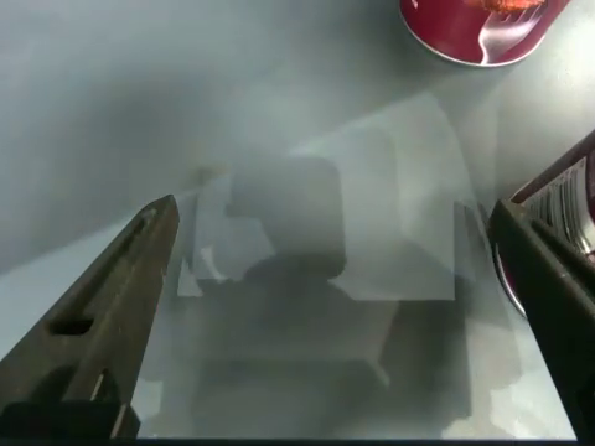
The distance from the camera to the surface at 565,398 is 9.0 cm.
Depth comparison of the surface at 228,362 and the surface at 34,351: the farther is the surface at 228,362.
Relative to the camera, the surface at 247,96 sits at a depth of 17.0 cm.
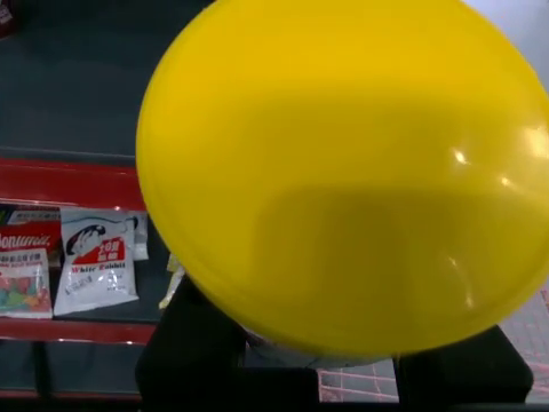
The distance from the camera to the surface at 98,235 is 67.7 cm.
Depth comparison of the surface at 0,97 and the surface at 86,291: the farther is the surface at 86,291.
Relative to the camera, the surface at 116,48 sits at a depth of 41.2 cm.
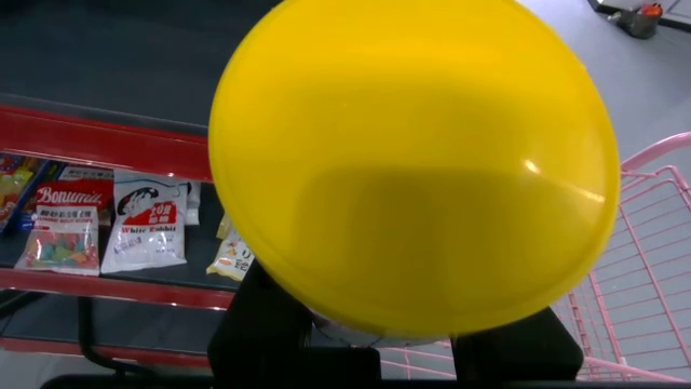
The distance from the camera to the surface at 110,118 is 28.0 cm.
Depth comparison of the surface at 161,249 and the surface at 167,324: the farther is the surface at 167,324.
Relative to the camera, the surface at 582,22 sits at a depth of 256.9 cm.
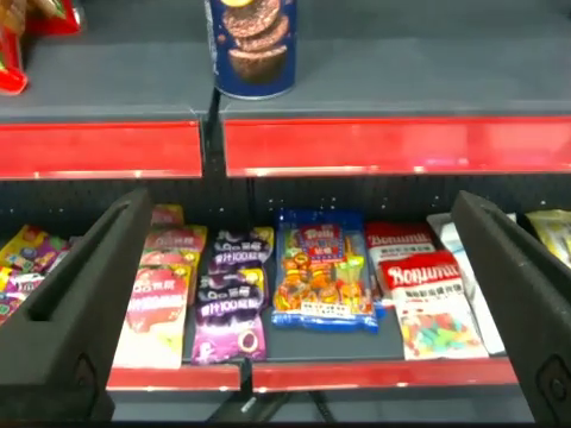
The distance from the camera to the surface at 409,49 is 36.4 cm.
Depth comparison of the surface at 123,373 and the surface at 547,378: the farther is the surface at 123,373.
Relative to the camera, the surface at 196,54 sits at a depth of 36.0 cm.
